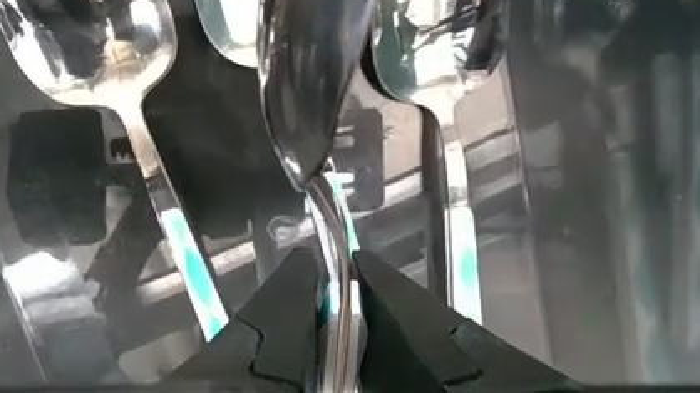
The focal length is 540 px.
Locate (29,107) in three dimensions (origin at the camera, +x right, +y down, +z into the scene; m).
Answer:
(-0.075, -0.021, 0.118)

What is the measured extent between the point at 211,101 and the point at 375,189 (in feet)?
0.16

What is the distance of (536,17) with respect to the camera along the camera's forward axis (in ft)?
0.50

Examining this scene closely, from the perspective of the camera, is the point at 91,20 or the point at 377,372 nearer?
the point at 377,372

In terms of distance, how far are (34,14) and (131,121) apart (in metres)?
0.03

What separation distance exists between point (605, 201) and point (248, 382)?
5.80 inches

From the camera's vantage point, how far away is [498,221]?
163mm

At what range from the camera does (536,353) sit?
0.18m

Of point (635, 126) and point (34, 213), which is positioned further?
point (635, 126)

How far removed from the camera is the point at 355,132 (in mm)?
141

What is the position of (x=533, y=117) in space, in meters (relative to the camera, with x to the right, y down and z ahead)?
(0.051, -0.022, 0.160)

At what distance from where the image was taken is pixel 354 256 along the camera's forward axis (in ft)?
0.34

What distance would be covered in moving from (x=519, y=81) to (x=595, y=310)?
0.08 m

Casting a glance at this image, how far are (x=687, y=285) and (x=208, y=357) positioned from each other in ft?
0.59

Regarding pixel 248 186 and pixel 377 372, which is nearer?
pixel 377 372

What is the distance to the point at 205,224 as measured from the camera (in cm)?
13.6

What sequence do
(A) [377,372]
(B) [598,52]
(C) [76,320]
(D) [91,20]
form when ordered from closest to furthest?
1. (A) [377,372]
2. (D) [91,20]
3. (C) [76,320]
4. (B) [598,52]

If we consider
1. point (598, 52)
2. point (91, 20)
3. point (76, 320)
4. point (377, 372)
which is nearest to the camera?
point (377, 372)

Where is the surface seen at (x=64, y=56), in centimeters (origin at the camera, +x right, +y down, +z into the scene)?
(-6.3, -3.1, 11.2)

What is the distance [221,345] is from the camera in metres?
0.07

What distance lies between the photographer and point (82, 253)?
5.11 inches

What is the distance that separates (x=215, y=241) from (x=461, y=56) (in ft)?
0.26

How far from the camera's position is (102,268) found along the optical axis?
132 mm
